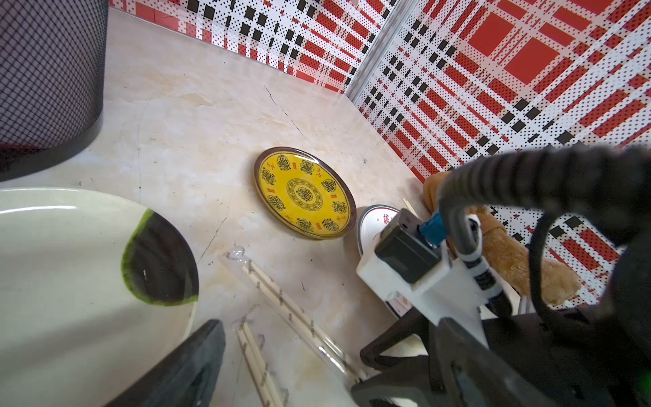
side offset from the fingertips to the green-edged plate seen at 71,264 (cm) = 16.2 to the left
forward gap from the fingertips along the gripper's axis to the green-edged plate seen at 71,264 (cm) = 4.9
